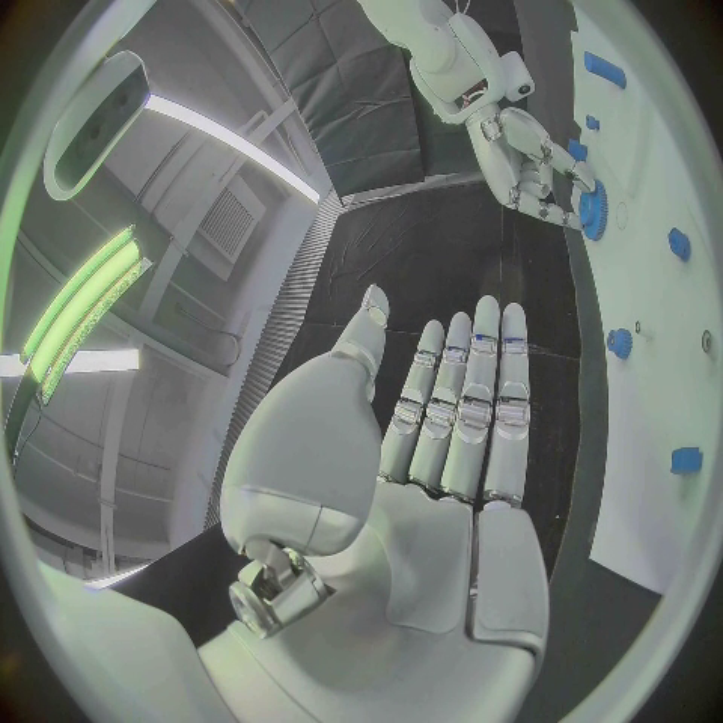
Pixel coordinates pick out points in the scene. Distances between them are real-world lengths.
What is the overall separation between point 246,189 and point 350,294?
1.79 metres

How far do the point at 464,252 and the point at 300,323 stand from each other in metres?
1.05

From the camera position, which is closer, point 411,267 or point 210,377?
point 411,267

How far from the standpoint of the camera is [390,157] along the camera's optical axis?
976mm

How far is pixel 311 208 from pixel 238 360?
1.43 meters

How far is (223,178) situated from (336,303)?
1646 mm

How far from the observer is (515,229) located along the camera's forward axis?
0.66 meters

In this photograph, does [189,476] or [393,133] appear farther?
[189,476]

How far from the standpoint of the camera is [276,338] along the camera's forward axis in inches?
58.46

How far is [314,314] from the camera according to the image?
4.079 ft

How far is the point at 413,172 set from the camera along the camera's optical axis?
101.2cm

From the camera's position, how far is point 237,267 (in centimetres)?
179.7

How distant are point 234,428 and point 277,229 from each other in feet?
5.68

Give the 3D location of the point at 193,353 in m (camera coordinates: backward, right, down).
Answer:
(-1.567, -1.634, -0.075)

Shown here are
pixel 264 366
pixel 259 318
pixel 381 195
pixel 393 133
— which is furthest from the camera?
pixel 259 318

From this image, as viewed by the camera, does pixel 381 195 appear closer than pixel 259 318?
Yes

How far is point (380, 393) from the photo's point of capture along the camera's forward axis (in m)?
0.80

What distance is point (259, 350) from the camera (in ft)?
5.22

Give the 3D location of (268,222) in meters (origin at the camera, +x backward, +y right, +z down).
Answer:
(-1.969, -1.073, -1.276)

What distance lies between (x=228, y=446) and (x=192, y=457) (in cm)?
48.9

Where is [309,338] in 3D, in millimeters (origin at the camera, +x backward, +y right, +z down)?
(-1194, -324, -119)

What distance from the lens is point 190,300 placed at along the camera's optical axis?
1508mm

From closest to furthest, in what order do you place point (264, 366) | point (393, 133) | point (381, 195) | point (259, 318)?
point (393, 133) < point (381, 195) < point (264, 366) < point (259, 318)
